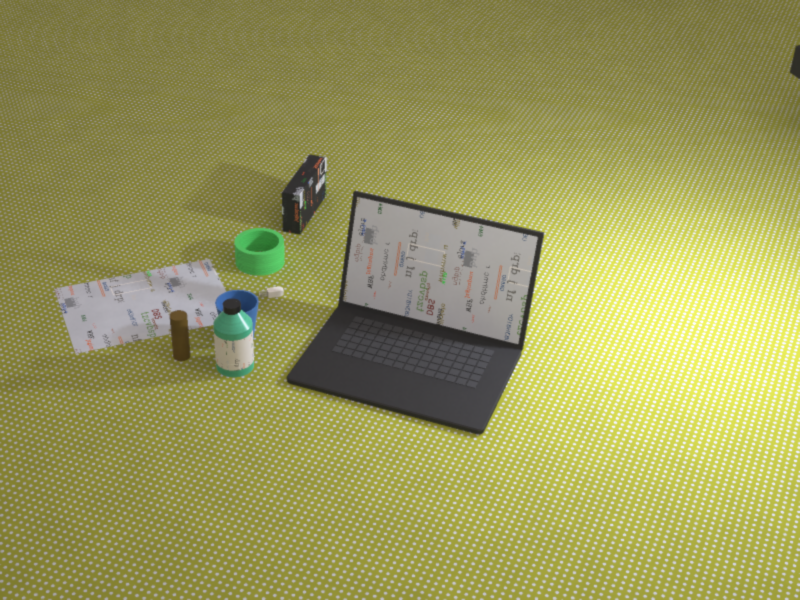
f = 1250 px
Q1. Note to self: check how much farther the surface at x=590, y=89 is from the camera than the box at pixel x=304, y=194. Answer in cm.
A1. 61 cm

Q2. Quick check: how far is the box at pixel x=304, y=194 from the laptop at pixel x=425, y=313 in cm?
A2. 41 cm

Q3. Tell me the distance from the viewpoint to the laptop at pixel x=425, y=313. Answer in cm.
A3. 224 cm

Q4. I'm wondering how far the surface at x=177, y=311 is from the bottle at pixel x=233, y=340. Answer in cm.
A4. 12 cm

Q5. Guess how far the surface at x=523, y=321 is from the lens. Answer in cm.
A5. 219 cm

Q6. At what distance from the camera does the bottle at pixel x=233, y=340 appear in cm?
A6. 209 cm

Q7. How far away from the viewer does the surface at x=149, y=307 sit in cm?
A7. 229 cm

Q8. How far apart, point to point, are the surface at x=209, y=303 and the surface at x=468, y=371 in cm?
A8. 51 cm

